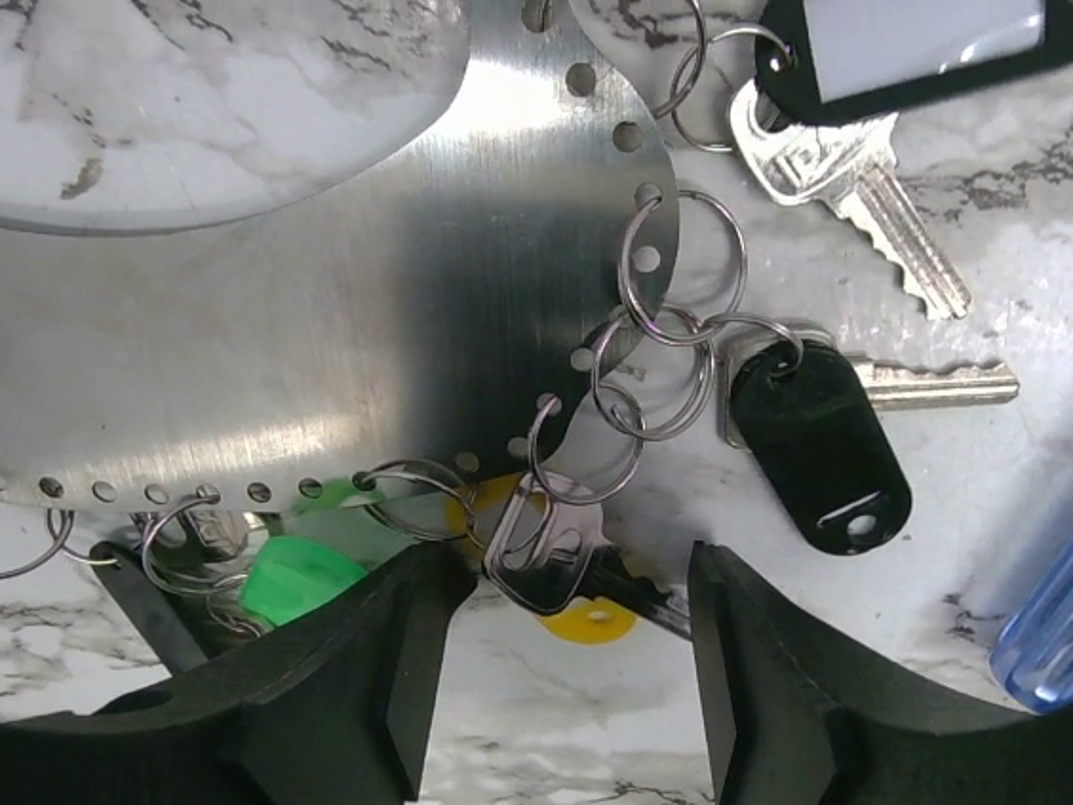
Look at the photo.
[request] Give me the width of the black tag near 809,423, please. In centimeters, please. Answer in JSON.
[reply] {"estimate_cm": 2.2}
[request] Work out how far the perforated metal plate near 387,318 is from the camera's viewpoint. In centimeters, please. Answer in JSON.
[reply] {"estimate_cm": 12.6}
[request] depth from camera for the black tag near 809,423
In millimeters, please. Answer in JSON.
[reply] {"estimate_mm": 131}
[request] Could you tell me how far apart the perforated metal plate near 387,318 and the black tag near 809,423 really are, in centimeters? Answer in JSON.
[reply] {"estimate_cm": 7.5}
